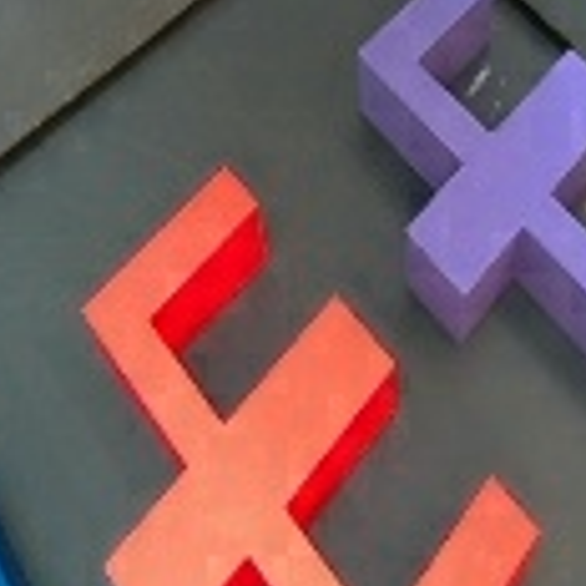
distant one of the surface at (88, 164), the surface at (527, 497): The surface at (88, 164)
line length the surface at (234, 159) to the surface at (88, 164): 65 mm
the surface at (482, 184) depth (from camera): 300 mm
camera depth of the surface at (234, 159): 353 mm
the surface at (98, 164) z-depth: 360 mm
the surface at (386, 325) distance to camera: 315 mm
